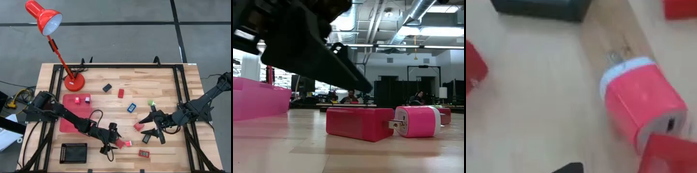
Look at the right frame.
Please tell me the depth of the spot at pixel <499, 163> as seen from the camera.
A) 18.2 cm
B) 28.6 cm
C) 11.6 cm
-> A
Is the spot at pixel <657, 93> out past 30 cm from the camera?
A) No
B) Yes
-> A
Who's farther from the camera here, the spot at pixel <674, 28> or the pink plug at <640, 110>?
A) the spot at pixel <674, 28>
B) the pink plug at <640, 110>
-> A
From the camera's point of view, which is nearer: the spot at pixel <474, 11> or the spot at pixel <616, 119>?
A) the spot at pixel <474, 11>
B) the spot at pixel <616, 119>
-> B
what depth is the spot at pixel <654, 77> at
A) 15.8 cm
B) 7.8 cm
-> A
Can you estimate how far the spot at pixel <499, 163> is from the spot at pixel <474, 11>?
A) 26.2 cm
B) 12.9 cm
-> B
